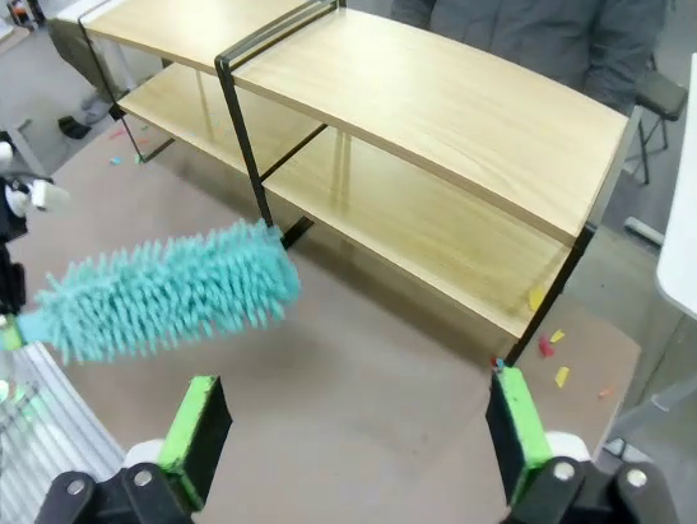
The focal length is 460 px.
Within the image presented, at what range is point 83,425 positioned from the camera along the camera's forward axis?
73.2cm

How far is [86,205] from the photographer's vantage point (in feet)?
2.790

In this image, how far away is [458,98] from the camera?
42.6 centimetres

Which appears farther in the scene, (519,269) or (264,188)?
(264,188)

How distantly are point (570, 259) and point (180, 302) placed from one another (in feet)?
1.191

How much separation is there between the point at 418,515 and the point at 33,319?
0.512 metres

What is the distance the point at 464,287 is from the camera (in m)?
0.516

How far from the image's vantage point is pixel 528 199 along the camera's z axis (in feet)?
1.143

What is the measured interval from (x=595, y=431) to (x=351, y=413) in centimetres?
34.9

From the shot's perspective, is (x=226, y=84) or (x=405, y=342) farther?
(x=405, y=342)

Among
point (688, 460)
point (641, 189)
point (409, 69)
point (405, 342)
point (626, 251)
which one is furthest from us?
point (641, 189)

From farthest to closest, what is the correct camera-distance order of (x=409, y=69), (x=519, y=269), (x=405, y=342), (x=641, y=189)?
(x=641, y=189)
(x=405, y=342)
(x=519, y=269)
(x=409, y=69)

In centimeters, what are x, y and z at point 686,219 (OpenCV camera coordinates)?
(68.2, -8.7, 75.0)

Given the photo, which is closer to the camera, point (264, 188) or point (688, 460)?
point (264, 188)

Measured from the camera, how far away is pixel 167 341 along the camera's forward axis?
0.443 m

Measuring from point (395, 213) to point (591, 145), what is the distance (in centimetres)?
26.6

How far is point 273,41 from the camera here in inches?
19.60

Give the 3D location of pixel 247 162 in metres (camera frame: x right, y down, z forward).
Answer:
(-0.132, -0.131, 0.587)

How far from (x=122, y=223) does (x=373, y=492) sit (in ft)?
2.158

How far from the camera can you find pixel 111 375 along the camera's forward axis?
0.640 metres

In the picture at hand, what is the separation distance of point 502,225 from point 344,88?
0.265 meters

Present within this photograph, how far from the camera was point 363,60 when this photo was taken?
473 mm

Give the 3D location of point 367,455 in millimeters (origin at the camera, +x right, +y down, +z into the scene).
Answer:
(26, 253, 565)
